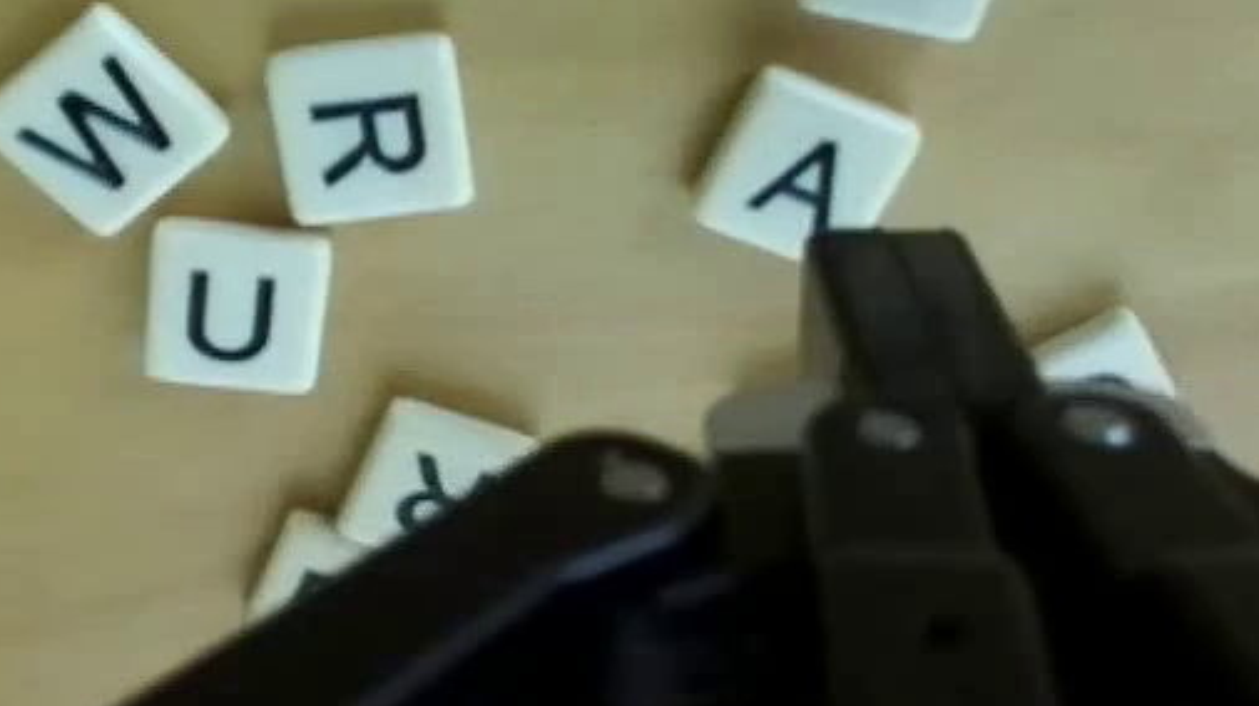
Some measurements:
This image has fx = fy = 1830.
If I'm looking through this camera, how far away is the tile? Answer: 18.9 centimeters.
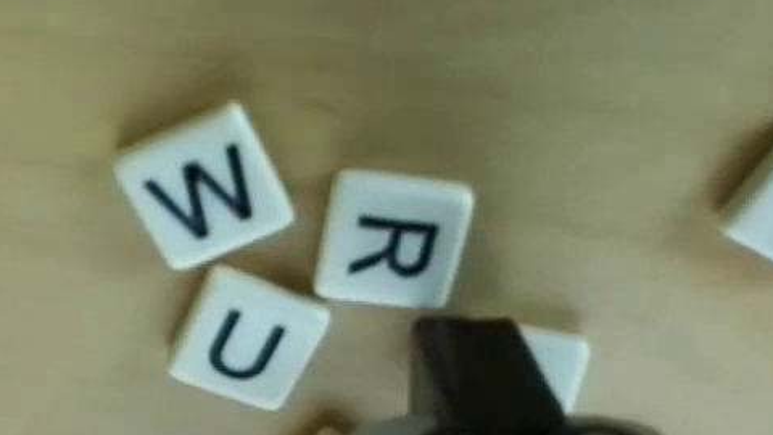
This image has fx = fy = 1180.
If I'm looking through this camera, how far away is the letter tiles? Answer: 15.9 centimeters.
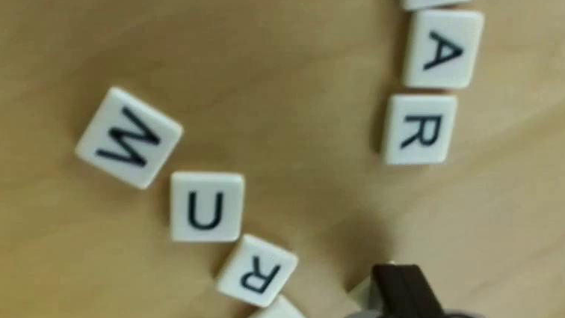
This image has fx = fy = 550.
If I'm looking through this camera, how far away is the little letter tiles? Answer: 14.1 centimeters.
